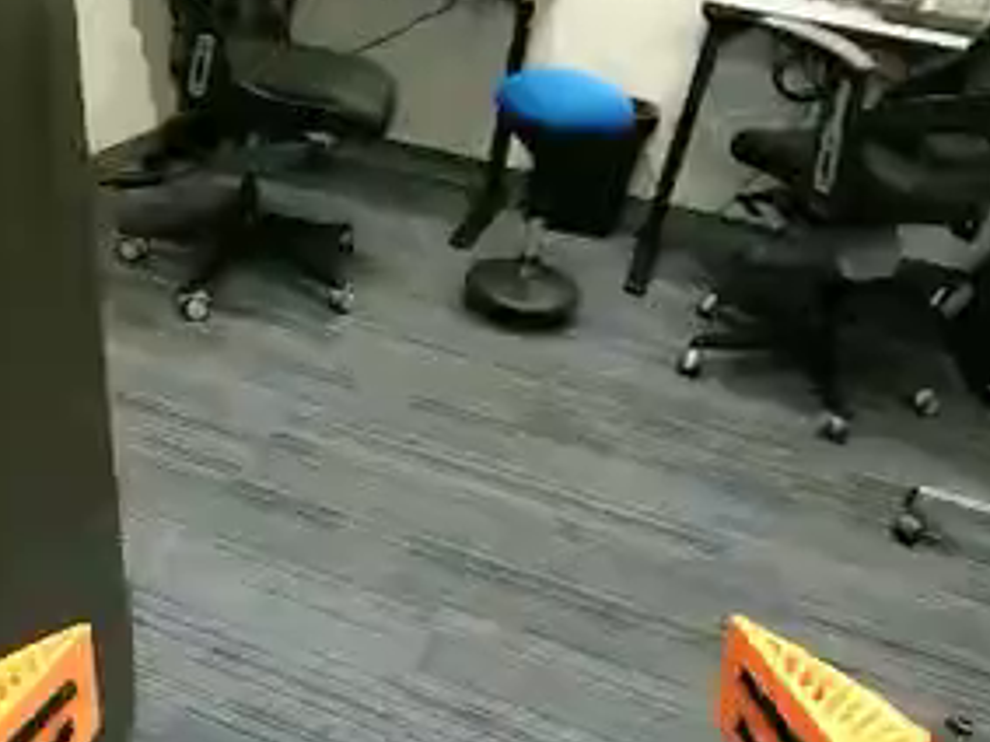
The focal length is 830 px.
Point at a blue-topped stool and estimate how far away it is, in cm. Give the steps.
Location: (578, 124)
Edge pixels: (494, 320), (590, 76)
Apparent span = sqrt((590 - 494)**2 + (320 - 76)**2) = 262 px
Physical span ~ 60.4 cm
Distance = focal length * physical span / apparent span = 830 * 60.4 / 262 = 191.3 cm
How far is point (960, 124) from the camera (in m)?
1.629
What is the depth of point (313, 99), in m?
1.819
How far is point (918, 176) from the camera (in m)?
1.717
